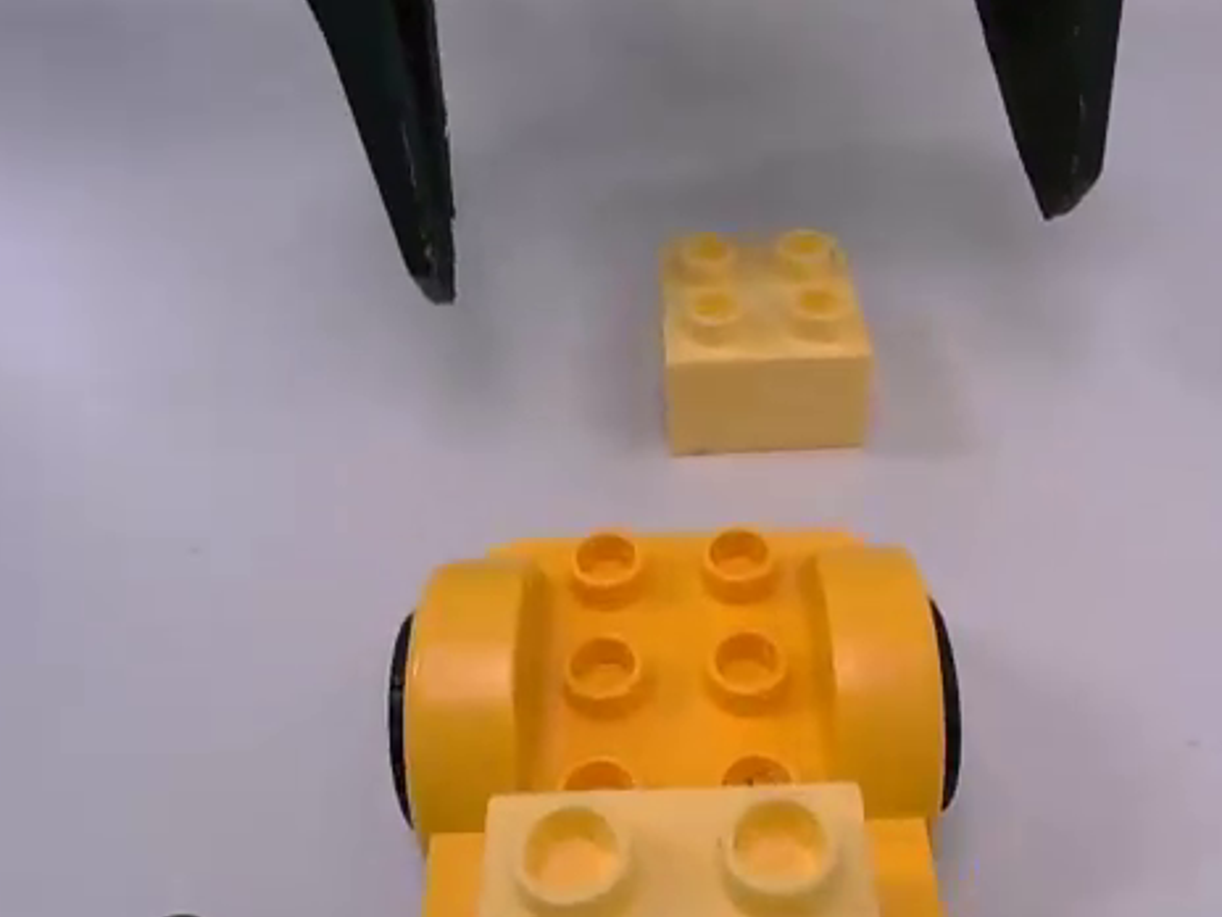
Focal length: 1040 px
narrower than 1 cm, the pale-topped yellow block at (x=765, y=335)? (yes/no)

no

